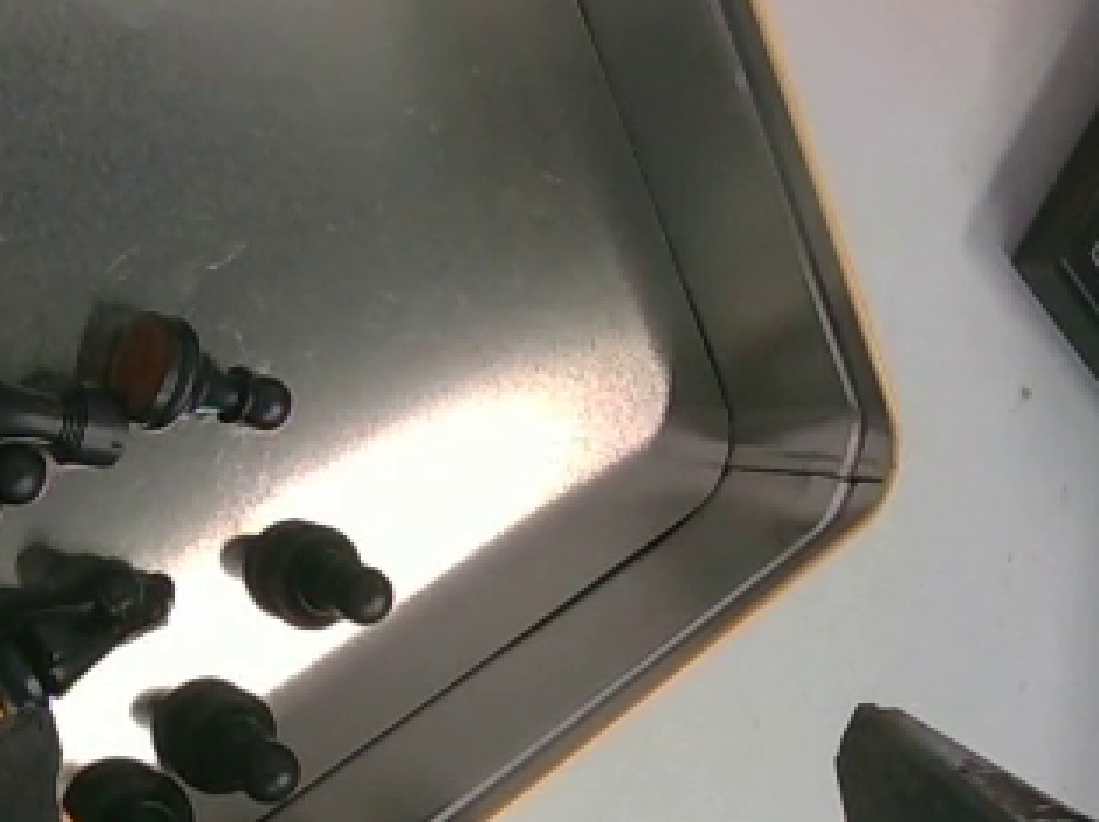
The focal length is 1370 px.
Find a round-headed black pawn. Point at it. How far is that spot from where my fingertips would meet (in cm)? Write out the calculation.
Where the fingertips would meet: at (446, 707), depth ≈ 14.9 cm
Round-headed black pawn: at (306, 571), depth ≈ 26.1 cm
Forward = object depth − fingertip depth = 26.1 − 14.9 = 11.2 cm
Right of the fingertips ≈ -2.8 cm
Down from the fingertips ≈ -1.3 cm
Straight-line distance = √(forward² + right² + down²) = √(11.2² + (-2.8)² + (-1.3)²) = 11.6 cm
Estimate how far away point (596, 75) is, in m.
0.294
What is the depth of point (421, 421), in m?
0.284
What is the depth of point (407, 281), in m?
0.279
